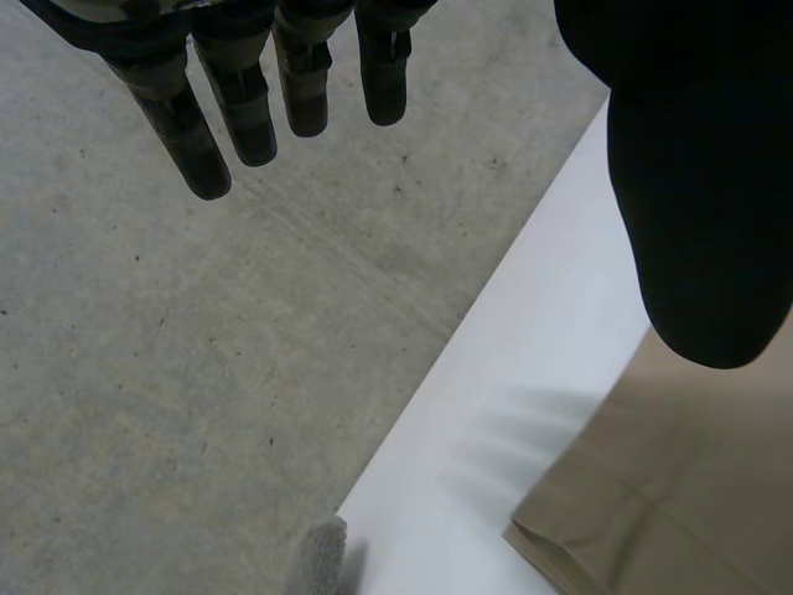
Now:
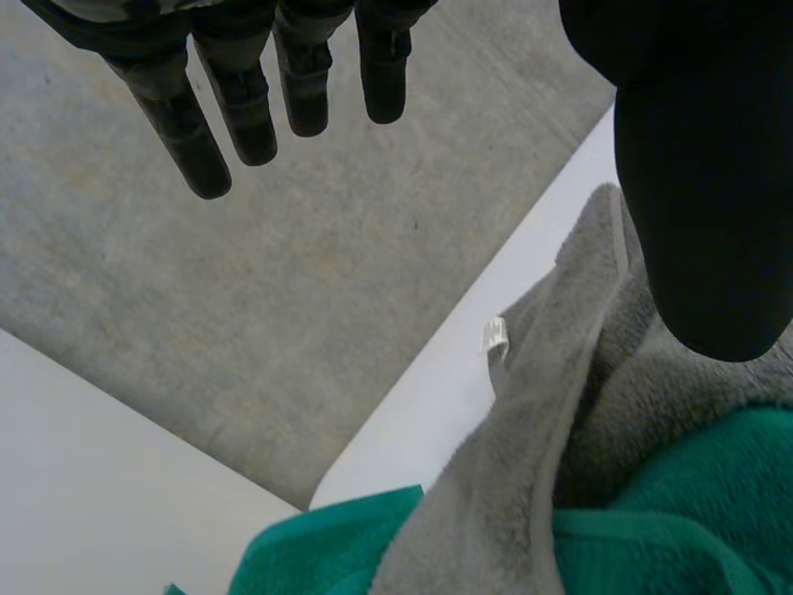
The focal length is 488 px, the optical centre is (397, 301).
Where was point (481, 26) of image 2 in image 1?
[333, 225]
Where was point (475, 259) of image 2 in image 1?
[344, 471]
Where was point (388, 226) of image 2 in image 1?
[238, 445]
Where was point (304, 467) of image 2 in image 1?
out of view
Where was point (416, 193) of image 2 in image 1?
[270, 405]
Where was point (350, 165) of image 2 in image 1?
[189, 381]
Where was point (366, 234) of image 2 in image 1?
[211, 458]
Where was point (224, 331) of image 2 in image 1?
out of view
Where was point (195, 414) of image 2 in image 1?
out of view
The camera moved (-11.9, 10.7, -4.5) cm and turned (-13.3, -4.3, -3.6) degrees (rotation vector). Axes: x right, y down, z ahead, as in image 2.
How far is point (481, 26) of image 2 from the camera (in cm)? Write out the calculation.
Same point in image 1: (333, 225)
Lens distortion: small
With the camera's turn undone = (333, 225) rotated by (13.3, 4.3, 3.6) degrees = (376, 100)
Disparity in x = 376 − 481 = -105 px
Pixels from centre = 376 − 397 = -21 px
Depth = (focal length × move right − pixels from centre × move ahead) ÷ disparity = (488 × (-11.9) − (-21) × (-4.5)) ÷ (-105) = (-5807.2 − 94.5) ÷ (-105) = -5901.7 ÷ (-105) = 56.2 cm
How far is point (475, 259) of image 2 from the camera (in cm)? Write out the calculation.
Same point in image 1: (344, 471)
Lens distortion: small
With the camera's turn undone = (344, 471) rotated by (13.3, 4.3, 3.6) degrees = (376, 349)
Disparity in x = 376 − 475 = -99 px
Pixels from centre = 376 − 397 = -21 px
Depth = (focal length × move right − pixels from centre × move ahead) ÷ disparity = (488 × (-11.9) − (-21) × (-4.5)) ÷ (-99) = (-5807.2 − 94.5) ÷ (-99) = -5901.7 ÷ (-99) = 59.6 cm
